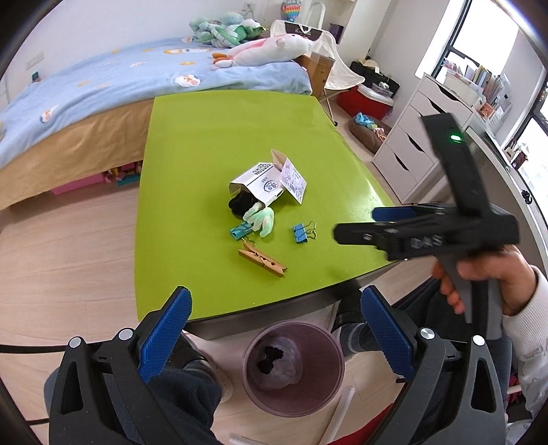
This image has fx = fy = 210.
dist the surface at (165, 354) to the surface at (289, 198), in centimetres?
28.3 centimetres
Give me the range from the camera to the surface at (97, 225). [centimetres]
59.2 centimetres
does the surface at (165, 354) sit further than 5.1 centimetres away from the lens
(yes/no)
Yes
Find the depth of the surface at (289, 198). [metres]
0.325 metres
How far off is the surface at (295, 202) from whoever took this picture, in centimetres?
32.1 centimetres
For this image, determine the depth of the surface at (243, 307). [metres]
0.222 metres
